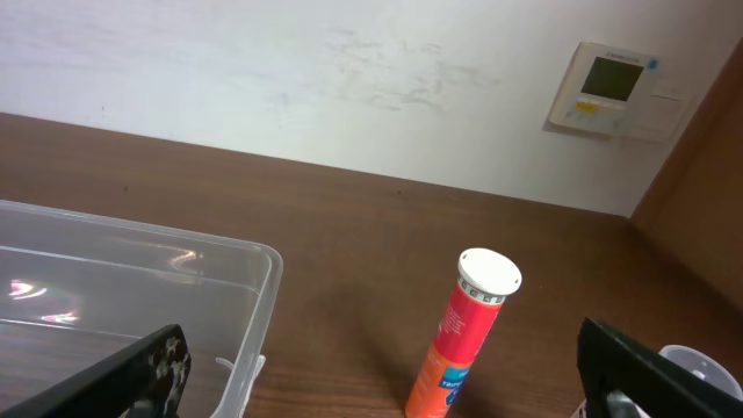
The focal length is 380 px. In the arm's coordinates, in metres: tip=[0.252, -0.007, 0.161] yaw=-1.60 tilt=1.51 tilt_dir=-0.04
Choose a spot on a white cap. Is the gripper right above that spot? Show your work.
White cap: pixel (490, 272)
Spot straight below the gripper: below the image
Gap right in the image ≈ 0.070 m
Gap up in the image ≈ 0.091 m
Image right, in the arm's axes = (cos(yaw), sin(yaw)) = (cos(-1.60), sin(-1.60)) = (-0.029, -1.000)
Image up, in the arm's axes = (-sin(yaw), cos(yaw)) = (1.000, -0.029)
Move = gap right × image right + gap up × image up = 0.070 × (-0.029, -1.000) + 0.091 × (1.000, -0.029) = (0.089, -0.073) m
Goal = tip + move = (0.252, -0.007) + (0.089, -0.073) = (0.341, -0.080) m
Distance to move = √(0.089² + (-0.073)²) = 0.115 m
Lined up (within 0.02 m)? 0.115 ≥ 0.02, so no
